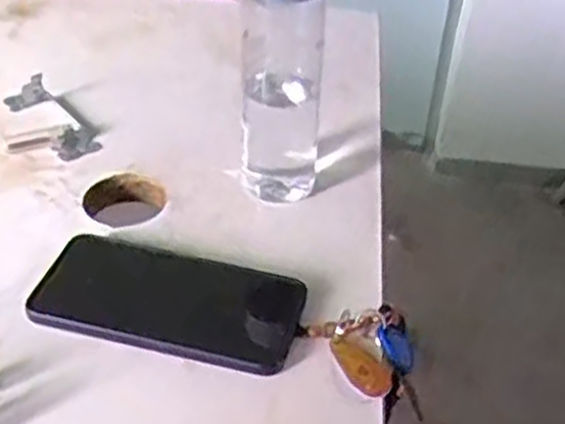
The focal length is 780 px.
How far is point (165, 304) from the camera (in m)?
0.489
